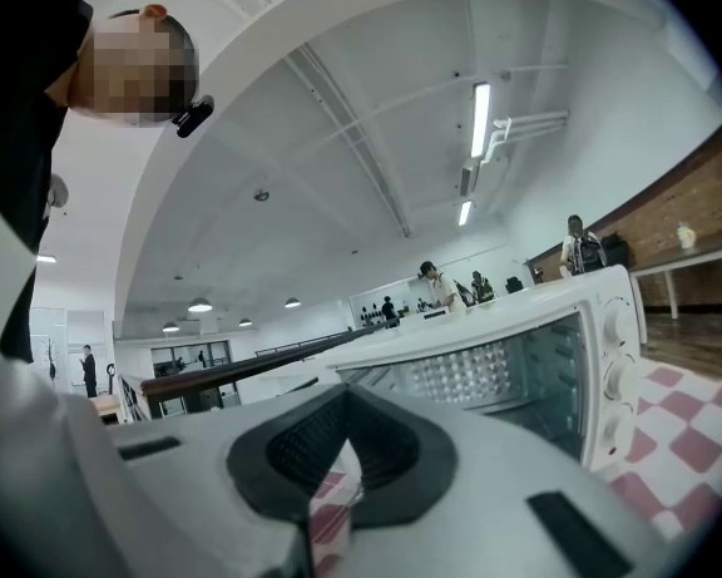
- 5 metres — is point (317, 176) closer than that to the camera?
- yes
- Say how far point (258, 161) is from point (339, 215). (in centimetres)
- about 213.1 centimetres
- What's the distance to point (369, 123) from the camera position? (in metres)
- about 2.019 metres
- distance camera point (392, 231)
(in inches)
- about 217.6 inches
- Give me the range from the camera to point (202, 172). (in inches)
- about 76.8 inches
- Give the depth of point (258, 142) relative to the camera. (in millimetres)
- about 1929 millimetres
